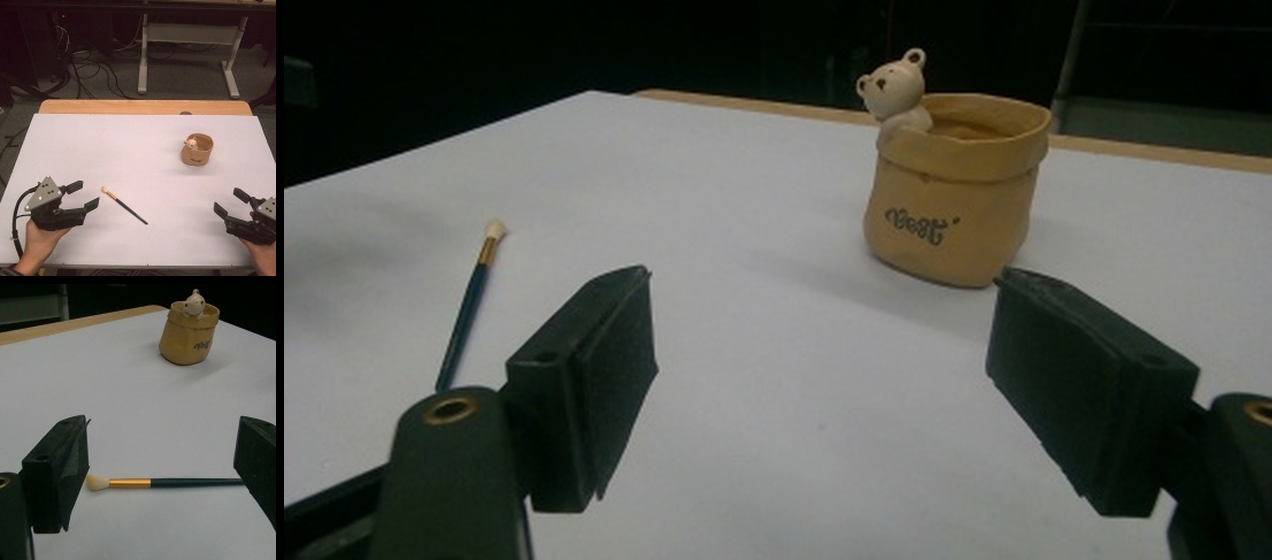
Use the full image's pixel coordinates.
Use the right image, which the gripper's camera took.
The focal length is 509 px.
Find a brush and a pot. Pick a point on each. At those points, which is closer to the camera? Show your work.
Brush: at (469, 307), depth ≈ 27.2 cm
Pot: at (953, 185), depth ≈ 22.5 cm
Depths: 22.5 < 27.2
Closer: pot
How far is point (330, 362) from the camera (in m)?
0.248
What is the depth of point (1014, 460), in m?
0.173
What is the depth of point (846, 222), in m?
0.323
